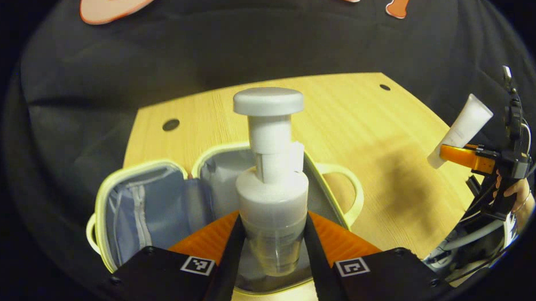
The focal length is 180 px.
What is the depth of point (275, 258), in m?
0.118
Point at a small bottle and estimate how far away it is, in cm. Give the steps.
Position in the image: (271, 185)
Opposite edges: (236, 182), (307, 180)
Span in pixels = sqrt((307 - 236)^2 + (182 - 180)^2) = 71 px
Physical span ≈ 4.3 cm
Depth = focal length * physical span / span in pixels = 180 * 4.3 / 71 = 10.9 cm
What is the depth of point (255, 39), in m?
0.453
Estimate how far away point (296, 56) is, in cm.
55.3
